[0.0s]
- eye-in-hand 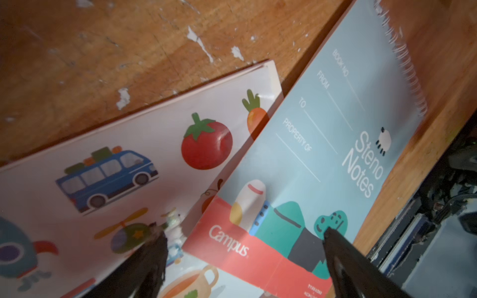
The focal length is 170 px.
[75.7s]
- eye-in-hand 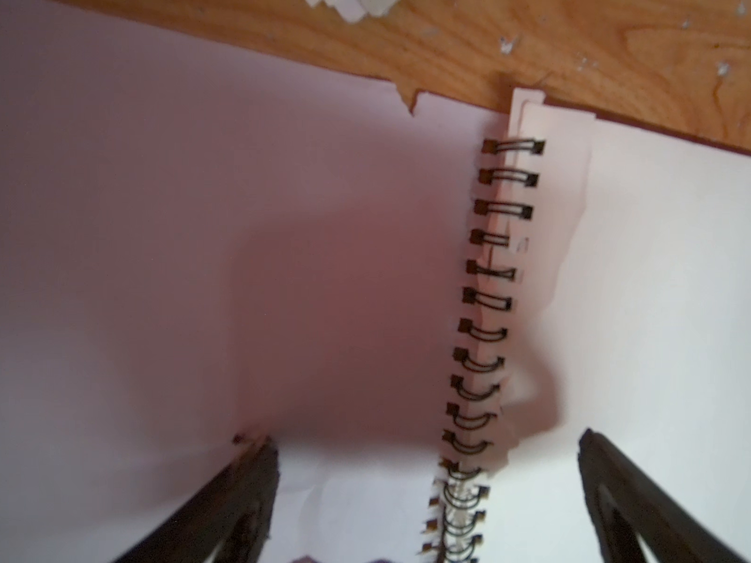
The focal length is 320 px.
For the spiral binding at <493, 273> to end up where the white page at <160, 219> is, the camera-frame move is 90 mm left, 13 mm up and 13 mm back.
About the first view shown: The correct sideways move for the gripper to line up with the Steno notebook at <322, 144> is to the right.
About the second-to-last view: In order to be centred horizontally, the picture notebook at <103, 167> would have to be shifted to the right.
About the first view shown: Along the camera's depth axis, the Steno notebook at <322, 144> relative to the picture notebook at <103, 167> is farther.
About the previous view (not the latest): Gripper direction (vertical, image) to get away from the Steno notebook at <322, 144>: down.
